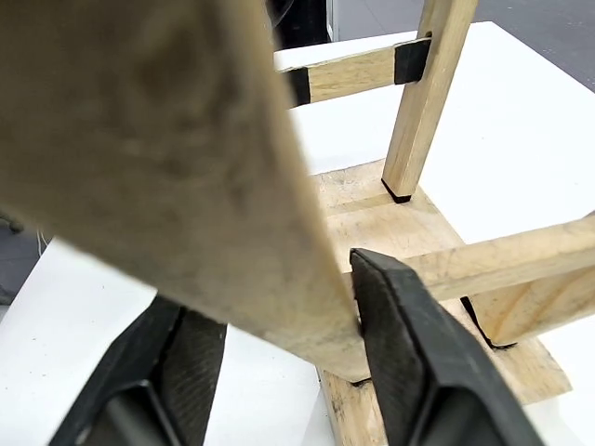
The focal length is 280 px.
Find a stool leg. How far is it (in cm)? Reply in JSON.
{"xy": [447, 19], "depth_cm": 18.7}
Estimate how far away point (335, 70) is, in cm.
20.2
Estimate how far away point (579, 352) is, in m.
0.187
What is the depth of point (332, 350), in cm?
9.2
